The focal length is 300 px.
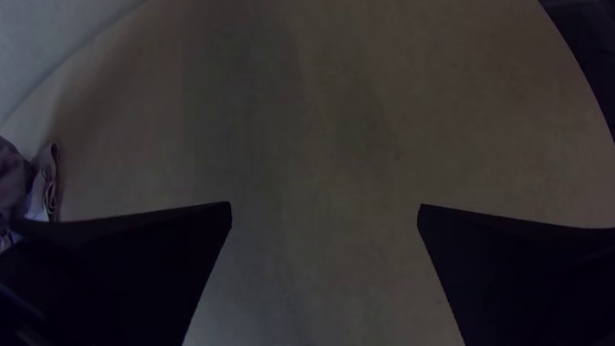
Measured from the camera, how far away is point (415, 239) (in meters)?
0.202

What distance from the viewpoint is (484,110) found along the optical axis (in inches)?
8.01

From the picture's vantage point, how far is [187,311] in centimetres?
7.9

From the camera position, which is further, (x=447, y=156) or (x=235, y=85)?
(x=235, y=85)

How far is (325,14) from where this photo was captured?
0.257m

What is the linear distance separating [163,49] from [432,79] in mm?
299

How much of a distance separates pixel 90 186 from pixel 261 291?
0.253m

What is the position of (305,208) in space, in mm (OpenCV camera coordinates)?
(-1, 28, 227)

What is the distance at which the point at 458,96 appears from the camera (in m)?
0.211

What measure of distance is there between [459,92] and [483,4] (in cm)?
10.9

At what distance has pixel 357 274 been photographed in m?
0.208

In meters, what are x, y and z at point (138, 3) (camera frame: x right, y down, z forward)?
(-0.276, -0.258, 0.359)

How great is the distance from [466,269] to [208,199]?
8.63 inches

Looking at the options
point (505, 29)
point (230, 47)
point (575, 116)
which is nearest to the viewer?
point (575, 116)

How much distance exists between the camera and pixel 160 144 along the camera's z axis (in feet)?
0.906

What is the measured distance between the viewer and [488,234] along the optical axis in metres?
0.064

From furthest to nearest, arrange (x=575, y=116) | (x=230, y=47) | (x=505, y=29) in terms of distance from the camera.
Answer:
(x=230, y=47) > (x=505, y=29) > (x=575, y=116)

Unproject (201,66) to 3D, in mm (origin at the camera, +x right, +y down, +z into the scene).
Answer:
(-112, -108, 282)

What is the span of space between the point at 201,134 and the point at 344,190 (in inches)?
5.58

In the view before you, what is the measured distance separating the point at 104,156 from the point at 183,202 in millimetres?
146

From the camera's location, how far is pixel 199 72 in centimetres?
28.1

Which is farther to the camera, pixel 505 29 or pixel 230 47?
pixel 230 47

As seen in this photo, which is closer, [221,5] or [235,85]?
[235,85]
